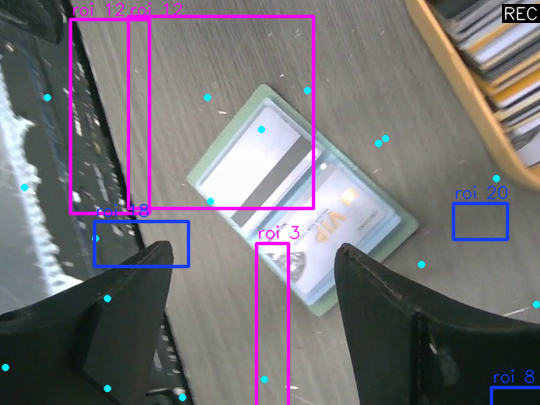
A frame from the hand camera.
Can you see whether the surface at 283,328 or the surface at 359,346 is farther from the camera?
surface at 283,328

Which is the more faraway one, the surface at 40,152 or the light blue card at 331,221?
surface at 40,152

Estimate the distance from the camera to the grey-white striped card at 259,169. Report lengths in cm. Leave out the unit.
28.3

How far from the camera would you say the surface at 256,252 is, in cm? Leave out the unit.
30.0

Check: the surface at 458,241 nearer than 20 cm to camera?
No

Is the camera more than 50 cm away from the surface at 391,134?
No

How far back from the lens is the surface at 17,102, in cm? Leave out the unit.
37.9

